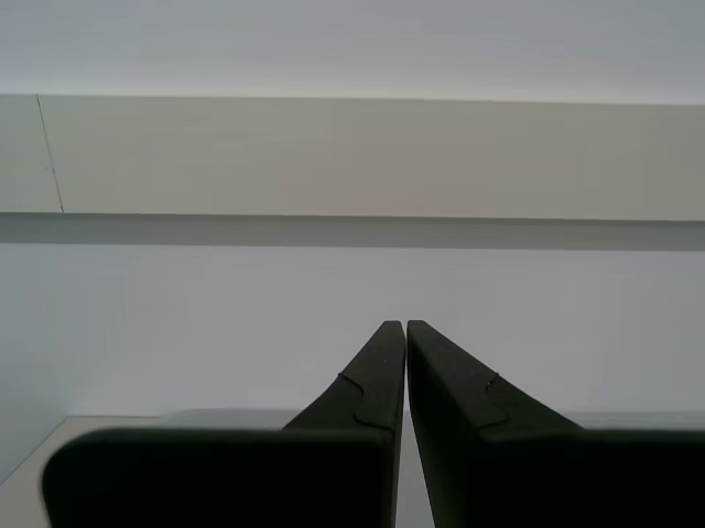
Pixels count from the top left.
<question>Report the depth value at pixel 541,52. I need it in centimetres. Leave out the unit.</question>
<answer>40.9</answer>
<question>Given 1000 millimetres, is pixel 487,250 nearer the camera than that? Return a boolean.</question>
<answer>true</answer>
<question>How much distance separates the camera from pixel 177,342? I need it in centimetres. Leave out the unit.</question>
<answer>52.5</answer>
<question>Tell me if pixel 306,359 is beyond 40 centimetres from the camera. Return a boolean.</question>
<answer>true</answer>
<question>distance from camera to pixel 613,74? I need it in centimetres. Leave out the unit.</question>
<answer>41.7</answer>
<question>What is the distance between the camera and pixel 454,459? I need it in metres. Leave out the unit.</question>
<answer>0.067</answer>
